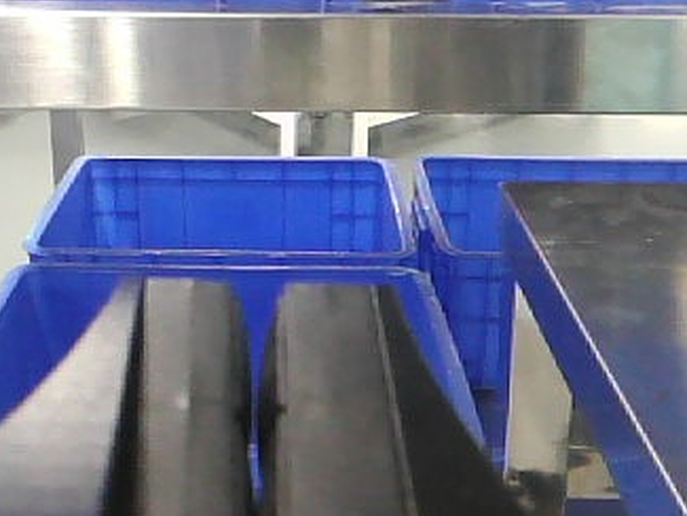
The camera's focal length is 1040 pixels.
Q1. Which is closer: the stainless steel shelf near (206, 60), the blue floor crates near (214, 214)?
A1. the stainless steel shelf

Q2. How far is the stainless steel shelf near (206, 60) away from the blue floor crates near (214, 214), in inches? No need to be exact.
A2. ~31 inches

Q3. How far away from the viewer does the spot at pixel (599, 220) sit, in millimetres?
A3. ~596 millimetres

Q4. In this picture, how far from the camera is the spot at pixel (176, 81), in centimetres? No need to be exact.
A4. ~59 centimetres

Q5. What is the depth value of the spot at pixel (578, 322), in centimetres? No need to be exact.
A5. ~49 centimetres

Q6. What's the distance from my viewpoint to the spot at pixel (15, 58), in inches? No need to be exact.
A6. ~23 inches

